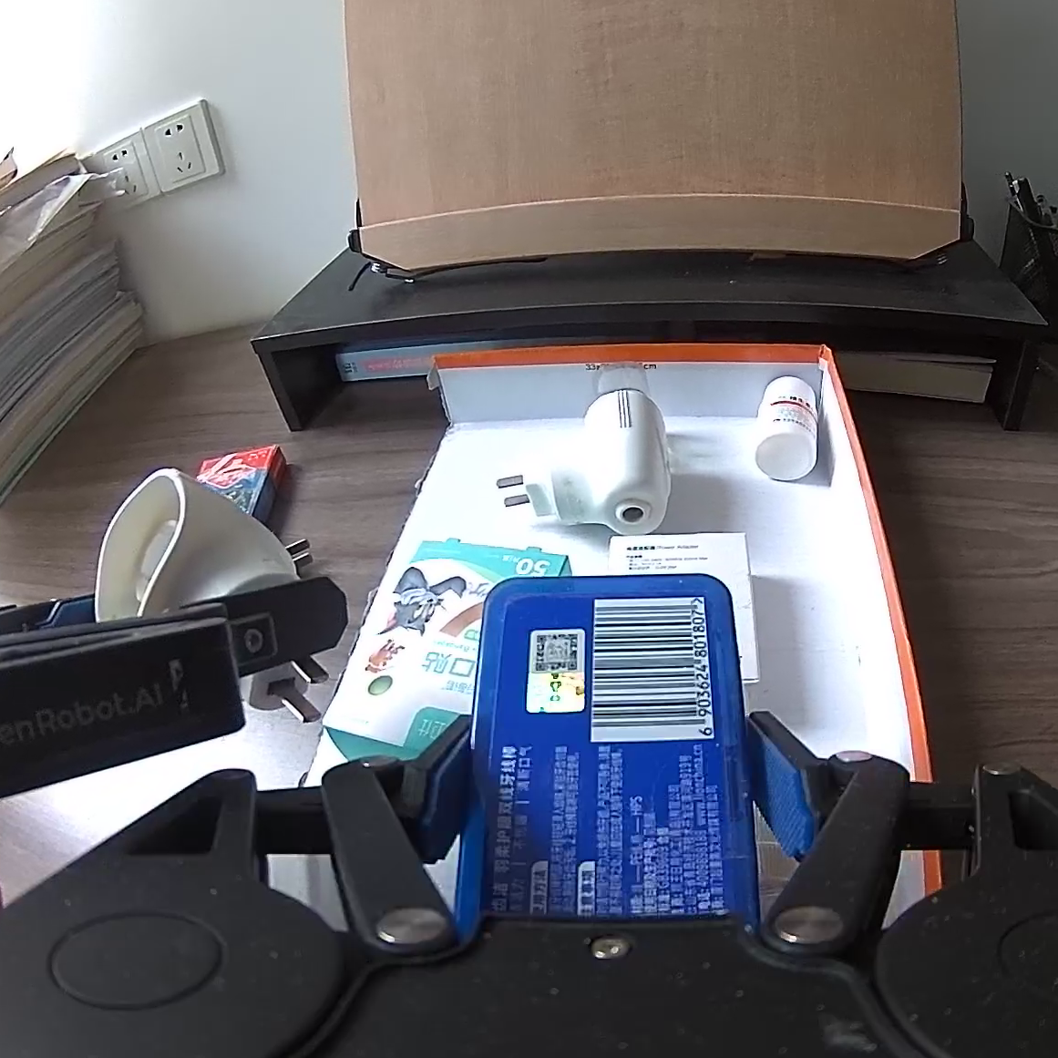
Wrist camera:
The real-world width of the small white bottle @ (785, 451) is close to 1.2 inches.
